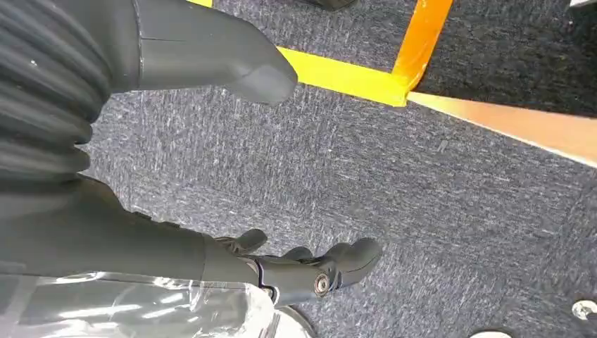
i need the depth for pixel x=463, y=105
Use cm.
=> 24.3
i need the depth for pixel x=337, y=155
Use cm.
=> 63.9
i need the depth for pixel x=529, y=298
Use cm.
=> 63.7
i need the depth for pixel x=561, y=203
Use cm.
=> 56.9
i need the depth for pixel x=458, y=159
Use cm.
=> 58.8
